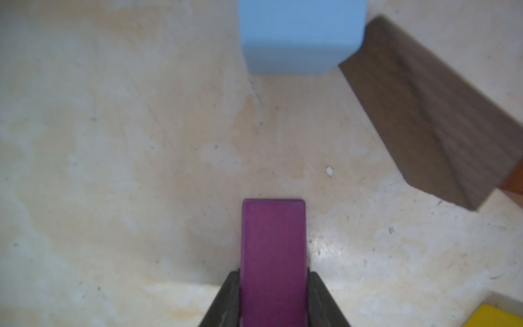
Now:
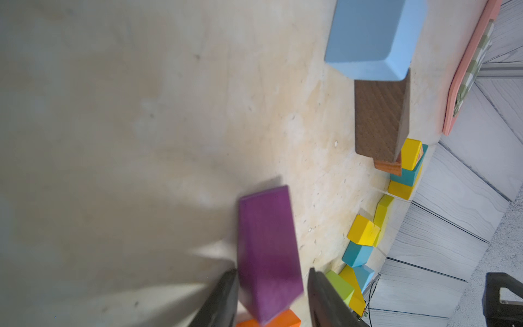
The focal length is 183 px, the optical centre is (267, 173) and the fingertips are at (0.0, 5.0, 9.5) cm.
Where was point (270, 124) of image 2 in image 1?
[181, 157]
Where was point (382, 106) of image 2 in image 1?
[387, 99]
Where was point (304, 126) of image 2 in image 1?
[239, 154]
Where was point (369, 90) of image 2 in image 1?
[360, 78]
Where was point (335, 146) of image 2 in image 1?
[328, 174]
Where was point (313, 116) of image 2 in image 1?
[254, 140]
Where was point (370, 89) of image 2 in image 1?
[360, 76]
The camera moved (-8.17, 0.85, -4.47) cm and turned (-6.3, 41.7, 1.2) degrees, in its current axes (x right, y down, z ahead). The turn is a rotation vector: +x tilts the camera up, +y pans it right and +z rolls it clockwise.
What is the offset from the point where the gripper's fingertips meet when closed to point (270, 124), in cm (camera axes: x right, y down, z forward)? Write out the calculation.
In image 1: (181, 157)
Lens distortion: small
With the camera's turn undone = (181, 157) rotated by (6.3, -41.7, -1.2) degrees = (-175, 106)
Parallax in x = -175 - 270 = -445 px
Pixels from centre = -175 - 267 = -442 px
Depth = (focal length · move right - pixels from centre · move ahead) / parallax = (183 · (-8.17) - (-442) · (-4.47)) / (-445) = (-1495.11 - 1975.74) / (-445) = -3470.85 / (-445) = 7.8 cm
Right of the camera = (x - centre x) · depth / focal length = (270 - 267) · 7.8 / 183 = 0.1 cm
Down from the camera = (y - centre y) · depth / focal length = (124 - 173) · 7.8 / 183 = -2.1 cm
From the fingertips = (right, down, depth) - fingertips = (0.1, -2.1, 7.8) - (0.0, 5.0, 9.5) = (0.1, -7.1, -1.7) cm
Would the fingertips close on that exact spot? no
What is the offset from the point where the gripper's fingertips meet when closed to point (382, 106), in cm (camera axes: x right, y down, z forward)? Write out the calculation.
In image 1: (387, 99)
Lens distortion: small
With the camera's turn undone = (387, 99) rotated by (6.3, -41.7, -1.2) degrees = (240, 87)
Parallax in x = 240 - 382 = -142 px
Pixels from centre = 240 - 267 = -27 px
Depth = (focal length · move right - pixels from centre · move ahead) / parallax = (183 · (-8.17) - (-27) · (-4.47)) / (-142) = (-1495.11 - 120.69) / (-142) = -1615.8 / (-142) = 11.4 cm
Right of the camera ≈ 7.1 cm
Down from the camera ≈ -3.9 cm
From the fingertips = (right, down, depth) - fingertips = (7.1, -3.9, 11.4) - (0.0, 5.0, 9.5) = (7.1, -8.9, 1.9) cm
Would the fingertips close on that exact spot? no
